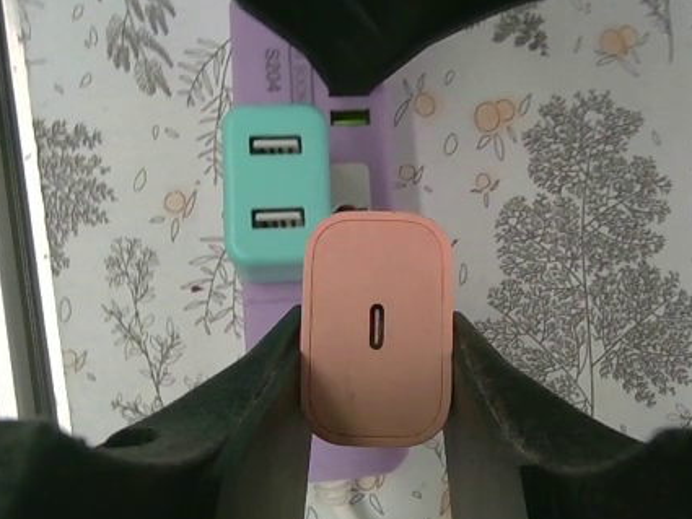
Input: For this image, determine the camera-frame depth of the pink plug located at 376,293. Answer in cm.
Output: roughly 11.4 cm
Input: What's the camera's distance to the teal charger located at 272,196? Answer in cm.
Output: roughly 15.4 cm
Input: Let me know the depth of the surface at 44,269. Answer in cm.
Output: roughly 22.6 cm
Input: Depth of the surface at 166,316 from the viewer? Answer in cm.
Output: roughly 22.6 cm
